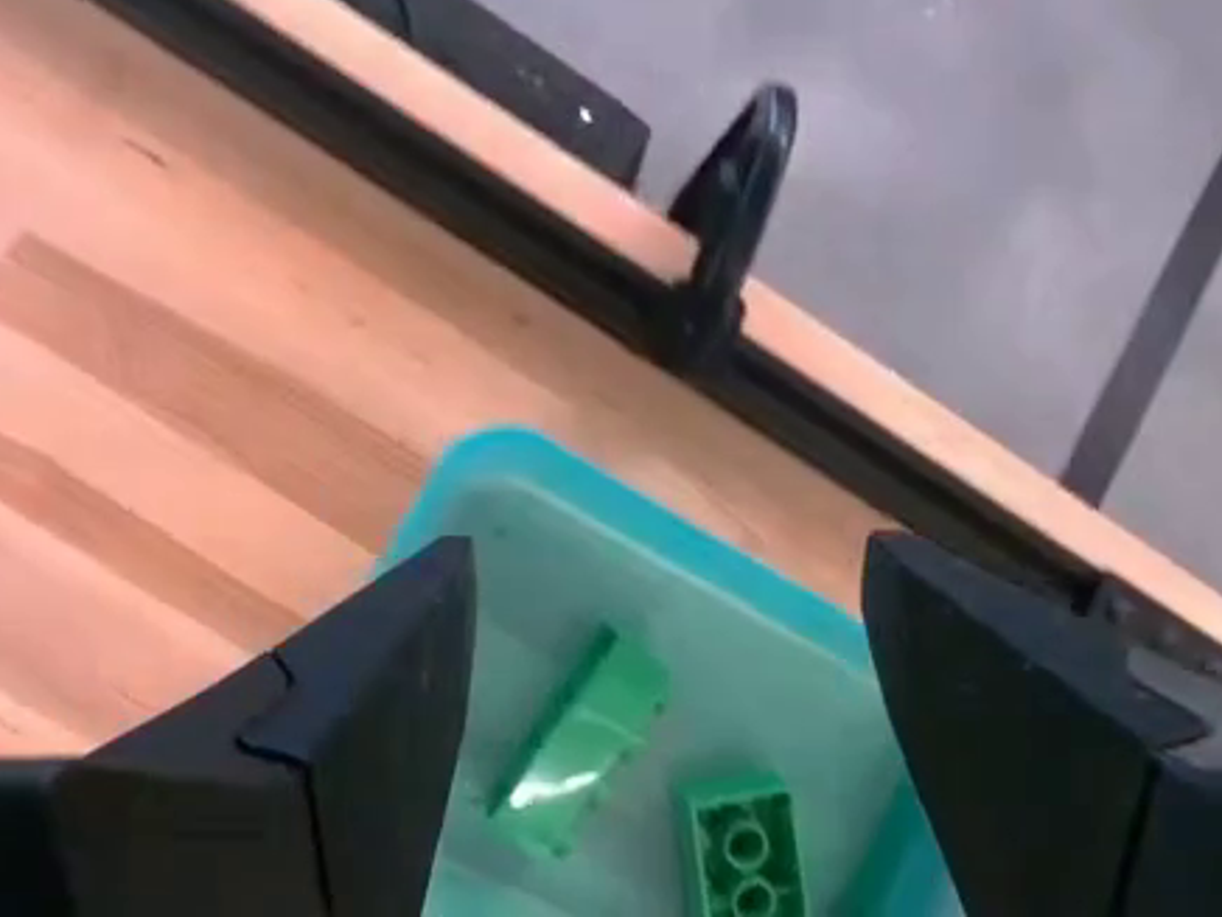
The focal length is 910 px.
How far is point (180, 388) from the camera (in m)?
0.28
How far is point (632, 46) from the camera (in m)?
1.24
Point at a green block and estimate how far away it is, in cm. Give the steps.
Pixel: (592, 724)
Endpoints: (515, 839), (647, 651)
Span in the image = sqrt((647 - 515)**2 + (839 - 651)**2) = 230 px
Real span ~ 7.0 cm
Depth = focal length * real span / span in the image = 910 * 7.0 / 230 = 27.7 cm
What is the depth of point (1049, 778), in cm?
7.0
